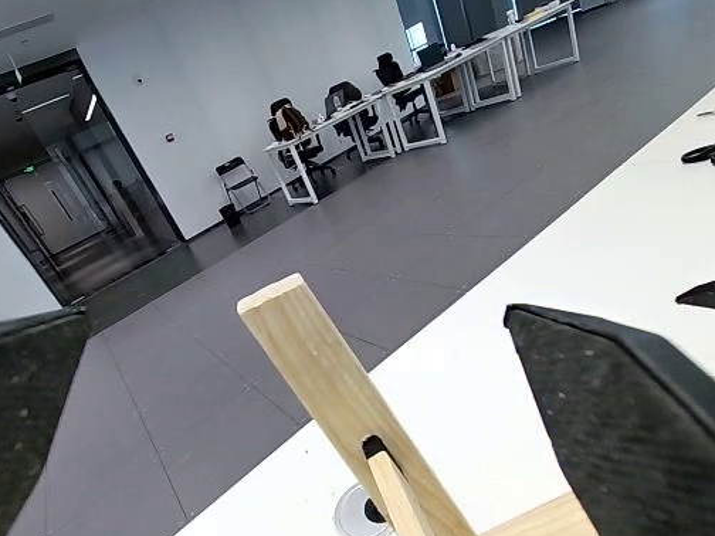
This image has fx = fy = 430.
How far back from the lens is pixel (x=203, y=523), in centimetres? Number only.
40.6

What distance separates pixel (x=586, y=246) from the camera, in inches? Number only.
25.4

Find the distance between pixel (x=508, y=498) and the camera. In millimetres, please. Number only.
330

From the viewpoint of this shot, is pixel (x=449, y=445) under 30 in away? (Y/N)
Y.

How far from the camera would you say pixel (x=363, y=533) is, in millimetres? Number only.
341

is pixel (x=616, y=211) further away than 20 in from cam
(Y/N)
Y.

